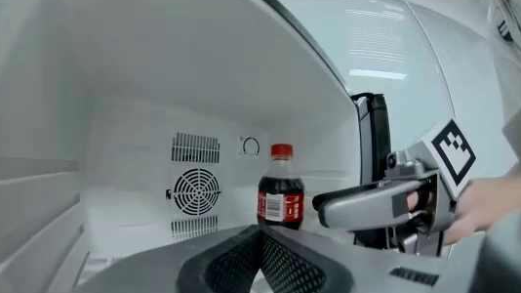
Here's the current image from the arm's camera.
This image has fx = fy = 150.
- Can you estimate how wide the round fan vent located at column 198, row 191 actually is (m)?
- approximately 0.082 meters
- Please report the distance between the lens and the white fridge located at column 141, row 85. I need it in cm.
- approximately 14.1 centimeters
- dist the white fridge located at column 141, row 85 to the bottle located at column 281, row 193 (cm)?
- approximately 21.5 centimeters
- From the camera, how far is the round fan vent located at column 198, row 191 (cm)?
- approximately 23.9 centimeters
